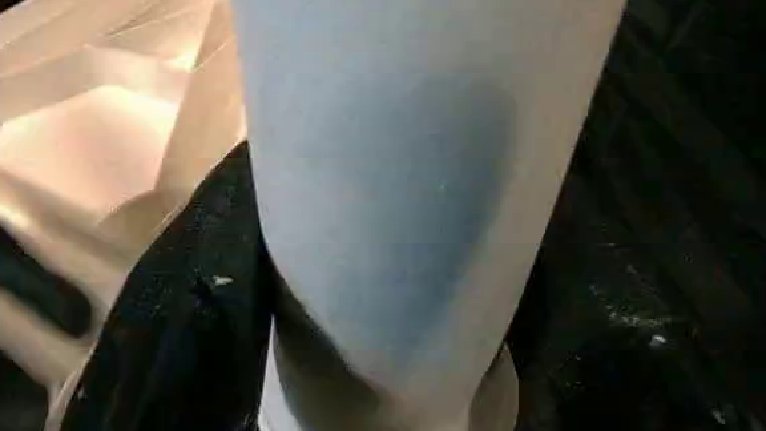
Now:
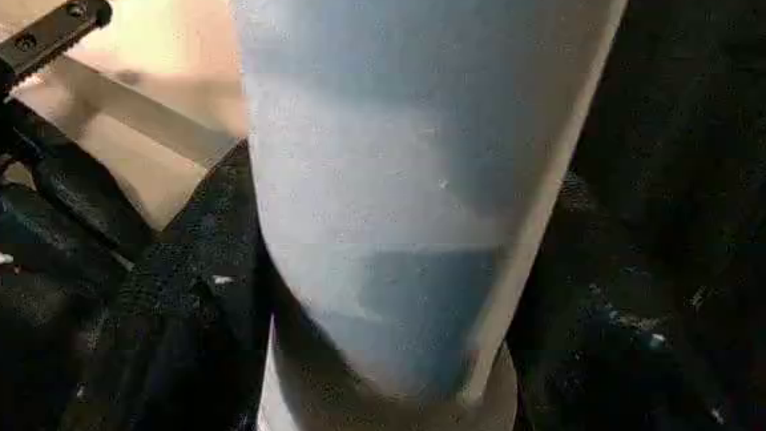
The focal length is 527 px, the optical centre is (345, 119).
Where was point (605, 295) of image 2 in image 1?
on the gripper
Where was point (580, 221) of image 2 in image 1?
on the gripper
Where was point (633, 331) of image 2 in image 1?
on the gripper
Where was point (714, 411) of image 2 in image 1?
on the gripper
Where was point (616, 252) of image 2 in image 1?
on the gripper
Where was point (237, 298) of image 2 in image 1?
on the gripper
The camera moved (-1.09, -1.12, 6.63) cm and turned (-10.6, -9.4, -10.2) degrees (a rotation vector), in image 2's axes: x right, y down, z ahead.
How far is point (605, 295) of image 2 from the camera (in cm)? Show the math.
Same point in image 1: it moves with the camera, so can't triangulate
Depth ≈ 6.5 cm
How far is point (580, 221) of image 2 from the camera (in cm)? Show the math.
Same point in image 1: it moves with the camera, so can't triangulate
Depth ≈ 7.4 cm
